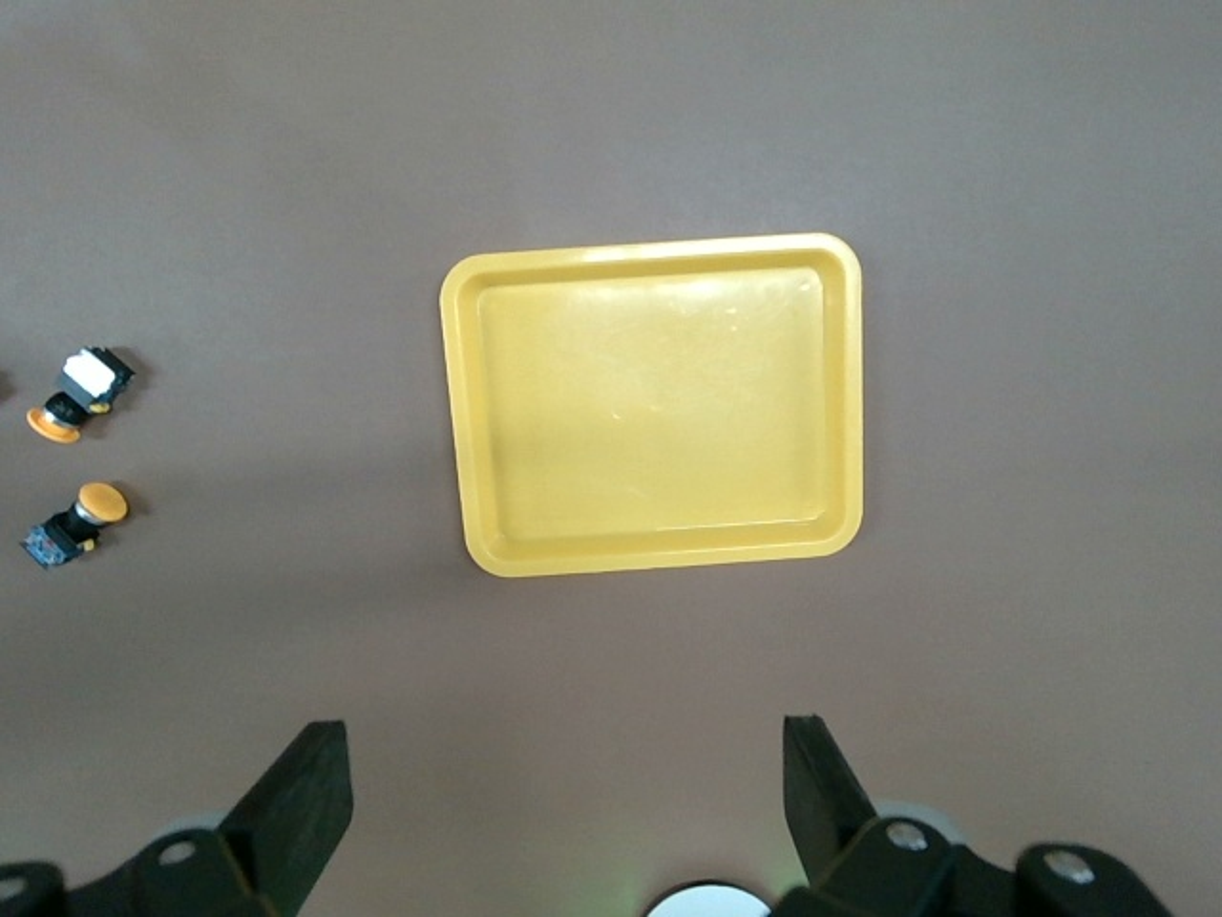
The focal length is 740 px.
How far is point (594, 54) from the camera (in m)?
0.573
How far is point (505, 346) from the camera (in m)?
0.616
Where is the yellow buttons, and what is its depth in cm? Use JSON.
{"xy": [79, 394], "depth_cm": 59.0}
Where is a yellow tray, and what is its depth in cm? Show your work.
Position in the image: (655, 405)
Edges: (450, 419), (864, 393)
Size in the image = √((864 − 450)² + (419 − 393)²) = 415 px
True size ≈ 33.9 cm
Depth = focal length × true size ÷ size in the image = 740 × 33.9 ÷ 415 = 60.4 cm
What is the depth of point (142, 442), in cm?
62.8
